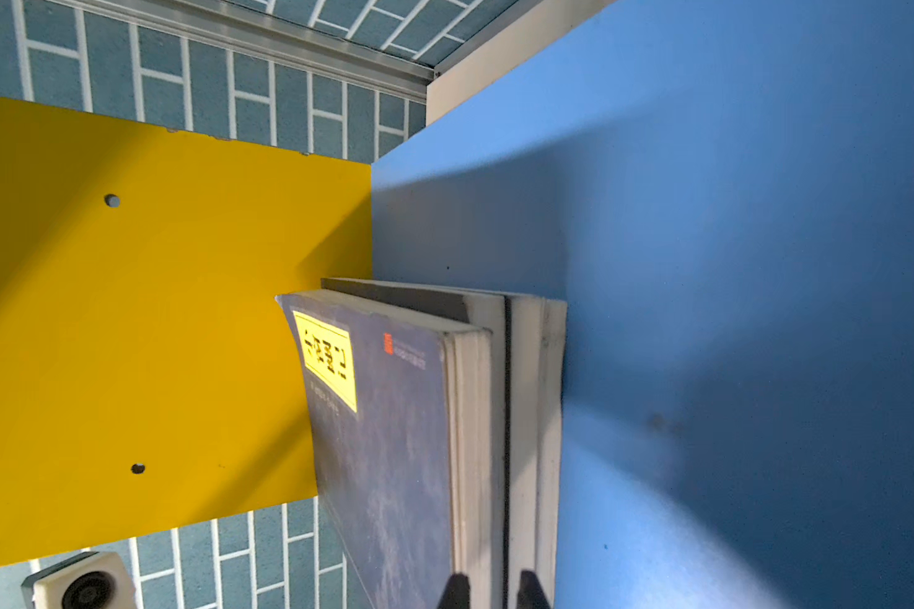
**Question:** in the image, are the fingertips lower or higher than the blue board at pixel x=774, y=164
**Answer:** Lower.

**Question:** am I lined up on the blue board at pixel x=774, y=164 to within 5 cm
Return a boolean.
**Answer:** False

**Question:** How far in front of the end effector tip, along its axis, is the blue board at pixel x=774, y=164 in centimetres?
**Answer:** 2.0 cm.

